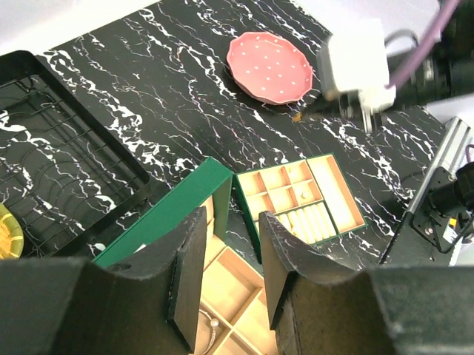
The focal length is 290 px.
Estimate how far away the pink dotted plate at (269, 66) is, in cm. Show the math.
Real span ~ 19.2 cm
Edges: (238, 37), (300, 98)
Span in pixels = sqrt((300 - 238)**2 + (98 - 37)**2) = 87 px
Distance = focal length * real span / span in pixels = 290 * 19.2 / 87 = 64.0 cm
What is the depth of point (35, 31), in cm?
49.9
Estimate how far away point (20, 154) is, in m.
0.430
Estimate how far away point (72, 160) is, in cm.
44.7
